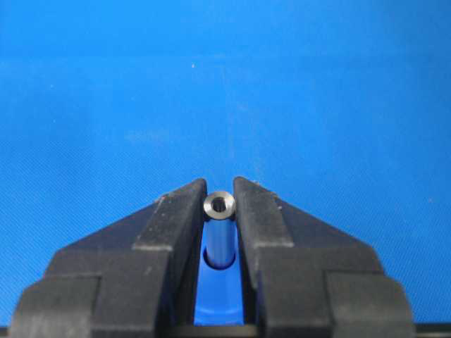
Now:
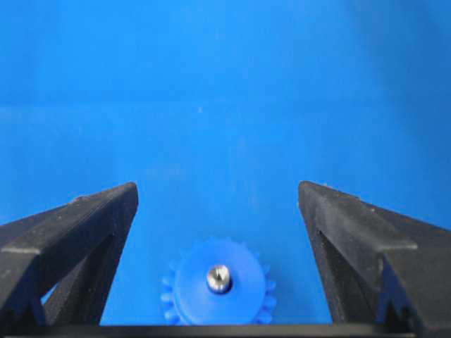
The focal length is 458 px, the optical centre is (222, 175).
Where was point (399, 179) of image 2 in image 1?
[425, 145]
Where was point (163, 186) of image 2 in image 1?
[150, 151]
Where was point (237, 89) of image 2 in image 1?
[236, 44]
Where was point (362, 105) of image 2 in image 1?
[380, 64]
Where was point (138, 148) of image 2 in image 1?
[120, 108]
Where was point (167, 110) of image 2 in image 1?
[155, 66]
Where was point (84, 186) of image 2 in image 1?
[55, 151]
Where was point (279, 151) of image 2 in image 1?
[286, 112]
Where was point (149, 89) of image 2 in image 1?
[134, 43]
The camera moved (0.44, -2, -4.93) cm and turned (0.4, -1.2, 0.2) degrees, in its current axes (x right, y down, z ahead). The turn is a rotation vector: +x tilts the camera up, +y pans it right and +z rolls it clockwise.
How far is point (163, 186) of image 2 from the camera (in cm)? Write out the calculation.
In image 1: (150, 151)
Lens distortion: small
Corrected for the turn = (150, 151) rotated by (-0.4, 1.2, -0.2) degrees = (160, 155)
Shift in y = 155 - 186 = -31 px
Pixels from centre = 155 - 175 = -20 px
Depth = (focal length · move down - pixels from centre · move ahead) / shift = (458 · (-2) - (-20) · (-4.93)) / (-31) = (-916 - 98.6) / (-31) = -1014.6 / (-31) = 32.7 cm
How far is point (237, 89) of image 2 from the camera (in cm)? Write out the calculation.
In image 1: (236, 44)
Lens distortion: small
Corrected for the turn = (236, 44) rotated by (-0.4, 1.2, -0.2) degrees = (245, 47)
Shift in y = 47 - 89 = -42 px
Pixels from centre = 47 - 175 = -128 px
Depth = (focal length · move down - pixels from centre · move ahead) / shift = (458 · (-2) - (-128) · (-4.93)) / (-42) = (-916 - 631.04) / (-42) = -1547.04 / (-42) = 36.8 cm
